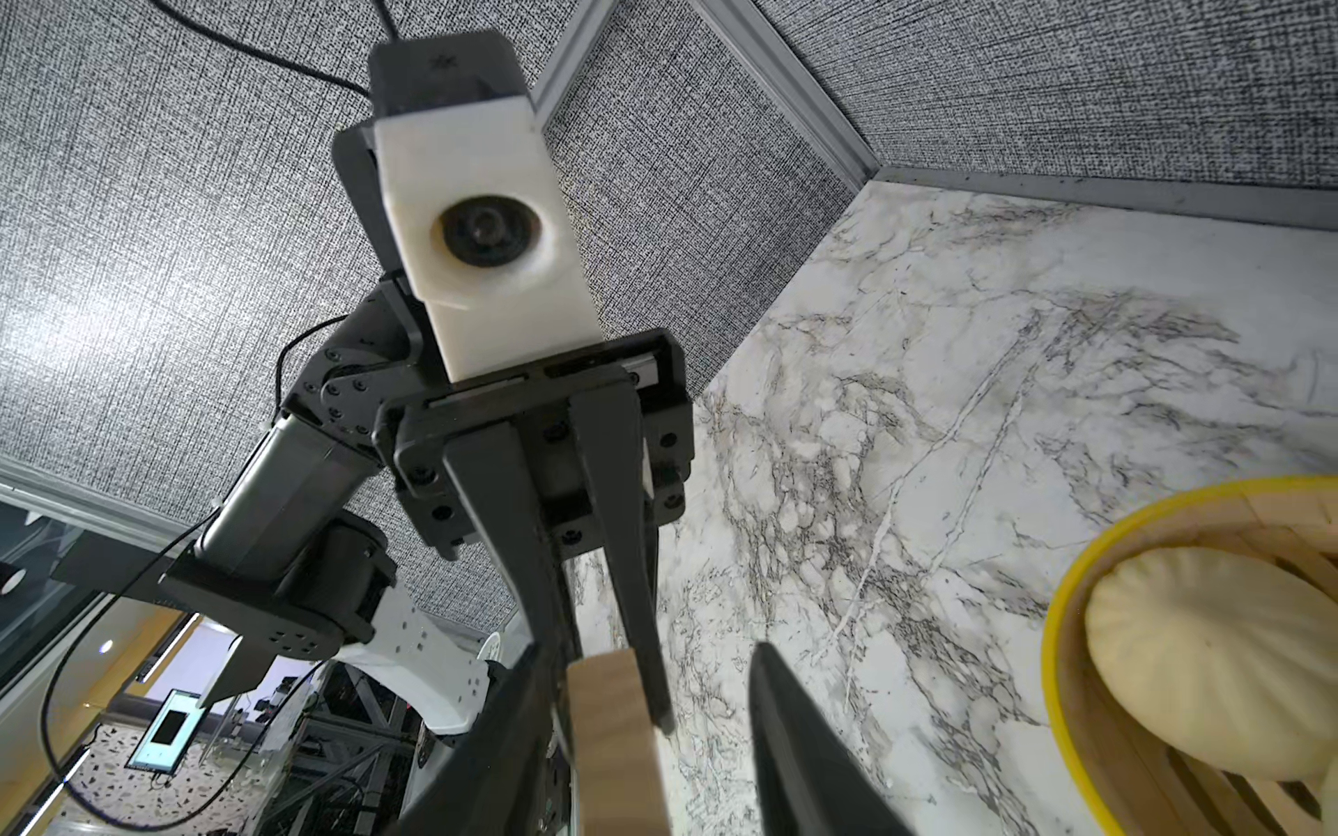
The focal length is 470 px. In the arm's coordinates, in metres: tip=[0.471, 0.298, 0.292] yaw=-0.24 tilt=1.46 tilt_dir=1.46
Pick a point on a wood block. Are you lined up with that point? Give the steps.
Wood block: at (615, 746)
Going straight down, the gripper lands at: (644, 668)
Error right in the picture ≈ -0.004 m
Error up in the picture ≈ -0.013 m
Picture right, in the arm's axes = (cos(yaw), sin(yaw)) = (cos(-0.24), sin(-0.24)) = (0.971, -0.238)
Picture up, in the arm's axes = (-sin(yaw), cos(yaw)) = (0.238, 0.971)
Move = error right × picture right + error up × picture up = -0.004 × (0.971, -0.238) + (-0.013) × (0.238, 0.971) = (-0.007, -0.012) m
Target = tip + move = (0.471, 0.298) + (-0.007, -0.012) = (0.464, 0.286) m
Length of the move = √((-0.007)² + (-0.012)²) = 0.014 m
Lined up (within 0.02 m)? 0.014 < 0.02, so yes
